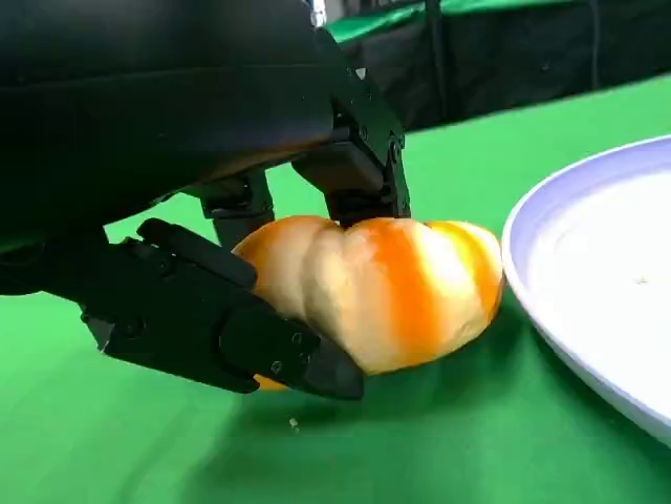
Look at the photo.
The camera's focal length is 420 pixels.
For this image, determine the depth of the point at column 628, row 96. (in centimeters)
35 centimeters.
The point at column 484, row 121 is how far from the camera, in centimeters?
I'd estimate 40 centimeters.
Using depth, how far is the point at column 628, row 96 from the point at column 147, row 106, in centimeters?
I'd say 41 centimeters.
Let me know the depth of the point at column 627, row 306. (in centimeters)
It's roughly 14 centimeters from the lens.
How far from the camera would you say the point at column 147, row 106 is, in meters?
The point at column 147, row 106 sits about 0.06 meters away.
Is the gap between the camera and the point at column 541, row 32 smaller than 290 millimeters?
nope
